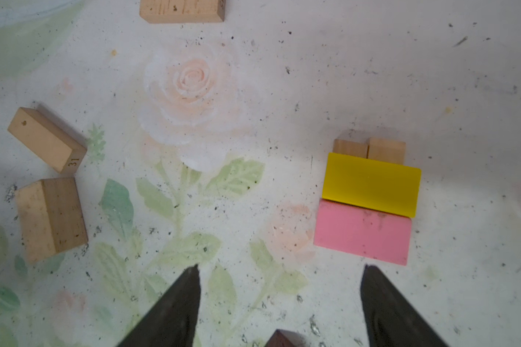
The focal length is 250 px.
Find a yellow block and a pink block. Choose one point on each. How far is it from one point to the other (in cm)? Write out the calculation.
Yellow block: at (369, 186), depth ≈ 16.4 cm
Pink block: at (362, 232), depth ≈ 16.3 cm
Gap in the image plane ≈ 2.8 cm
Depth gap = 16.4 − 16.3 = 0.1 cm
Straight-line distance = √(gap in the image plane² + depth gap²) = √(2.8² + 0.1²) = 2.8 cm
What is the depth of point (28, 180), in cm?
24.5
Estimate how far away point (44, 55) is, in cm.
25.2
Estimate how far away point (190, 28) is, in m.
0.227
